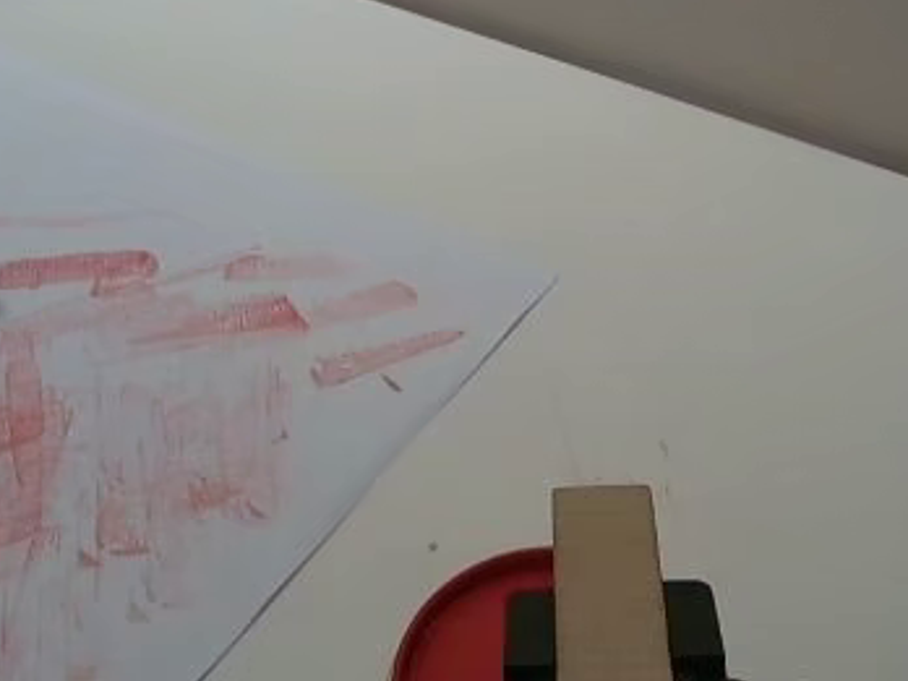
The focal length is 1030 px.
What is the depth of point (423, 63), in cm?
38.6
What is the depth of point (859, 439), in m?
0.262
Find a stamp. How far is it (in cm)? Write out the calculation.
Location: (611, 627)
Endpoints: (553, 651), (667, 646)
Span in pixels = √((667 - 553)² + (651 - 646)²) = 114 px
True span ≈ 1.7 cm
Depth = focal length · true span / span in pixels = 1030 · 1.7 / 114 = 15.4 cm
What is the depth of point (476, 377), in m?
0.263
